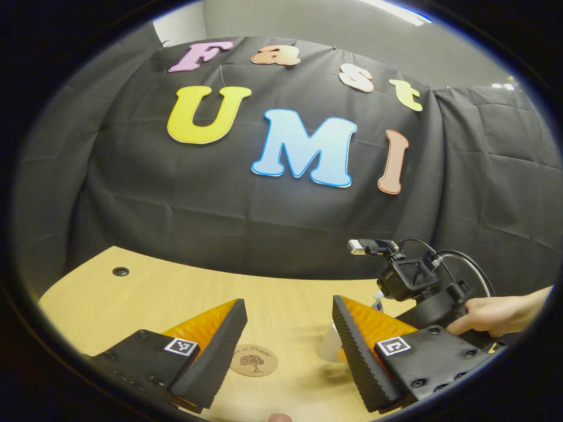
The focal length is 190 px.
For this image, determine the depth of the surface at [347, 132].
It's 73.3 cm away.
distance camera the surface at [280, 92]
Looks like 68.1 cm.
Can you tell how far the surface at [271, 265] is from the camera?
Its depth is about 74.6 cm.
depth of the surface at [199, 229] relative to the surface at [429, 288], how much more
51.9 cm, approximately.
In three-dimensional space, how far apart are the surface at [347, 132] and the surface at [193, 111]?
Estimated: 68.6 cm.
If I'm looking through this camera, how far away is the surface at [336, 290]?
The depth is 64.0 cm.
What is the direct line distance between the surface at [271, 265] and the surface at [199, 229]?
My estimate is 33.6 cm.
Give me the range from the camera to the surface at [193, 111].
The depth is 63.9 cm.
